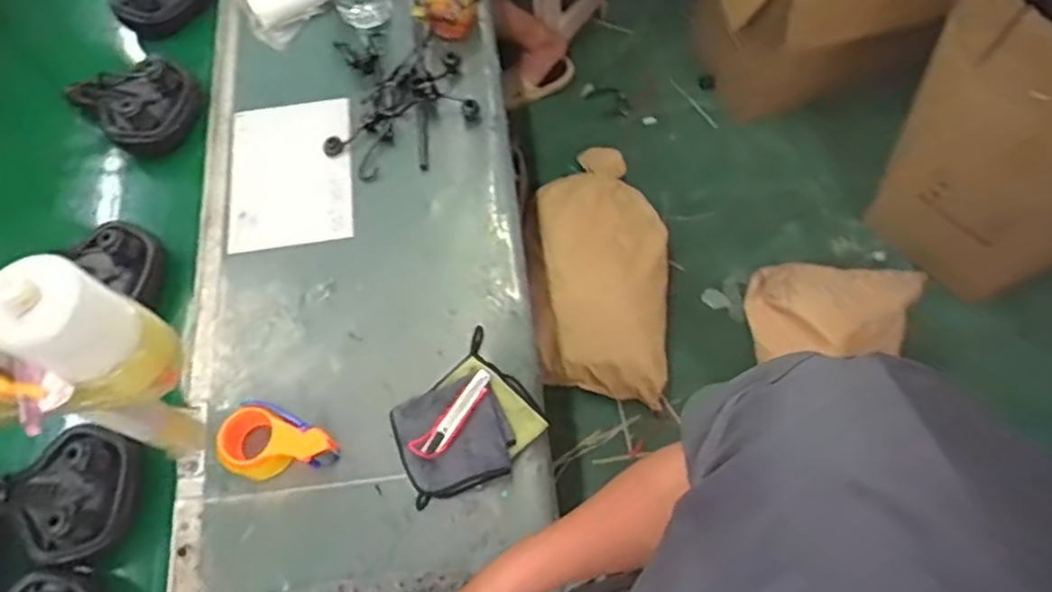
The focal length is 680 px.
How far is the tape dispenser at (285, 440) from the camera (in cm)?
97.2
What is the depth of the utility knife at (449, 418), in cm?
98.0
